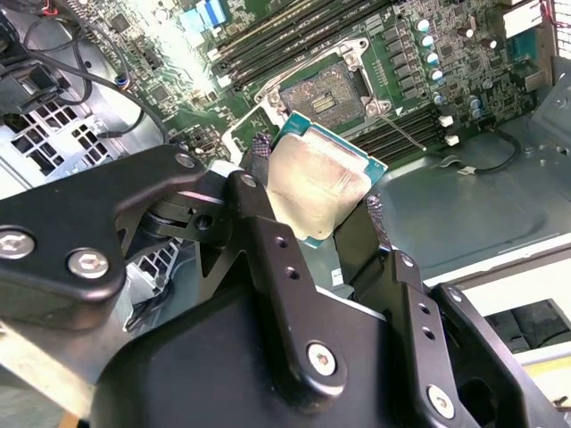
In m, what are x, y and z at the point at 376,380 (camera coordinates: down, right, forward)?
(0.035, 0.019, 0.073)

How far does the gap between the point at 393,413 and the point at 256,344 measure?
0.099 ft

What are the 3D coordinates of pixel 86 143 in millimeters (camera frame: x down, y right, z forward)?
(-63, -181, 321)

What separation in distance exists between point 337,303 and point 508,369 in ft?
0.152

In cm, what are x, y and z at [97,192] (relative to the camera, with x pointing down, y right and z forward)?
(-0.4, -4.1, 7.7)

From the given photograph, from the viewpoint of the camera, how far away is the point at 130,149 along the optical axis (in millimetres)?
351

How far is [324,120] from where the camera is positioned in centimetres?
31.2

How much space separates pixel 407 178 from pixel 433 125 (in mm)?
52

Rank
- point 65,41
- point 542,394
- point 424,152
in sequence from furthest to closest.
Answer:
point 424,152 > point 65,41 > point 542,394

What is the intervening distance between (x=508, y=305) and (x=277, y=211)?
17.5 centimetres

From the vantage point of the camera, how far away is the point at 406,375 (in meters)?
0.072

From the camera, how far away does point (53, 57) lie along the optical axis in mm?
280

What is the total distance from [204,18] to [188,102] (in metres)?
0.070

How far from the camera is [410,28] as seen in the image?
26.9 cm

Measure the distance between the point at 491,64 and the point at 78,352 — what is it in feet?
1.093

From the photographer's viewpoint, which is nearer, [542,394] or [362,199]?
[542,394]

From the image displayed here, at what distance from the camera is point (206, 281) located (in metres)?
0.102

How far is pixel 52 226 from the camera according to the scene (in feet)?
0.210

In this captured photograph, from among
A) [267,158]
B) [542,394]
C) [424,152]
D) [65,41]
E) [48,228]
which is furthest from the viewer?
[424,152]

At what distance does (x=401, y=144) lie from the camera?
324 millimetres

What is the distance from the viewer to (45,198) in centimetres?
6.9

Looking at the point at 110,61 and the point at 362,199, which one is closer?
the point at 362,199

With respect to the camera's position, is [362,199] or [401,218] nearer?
[362,199]
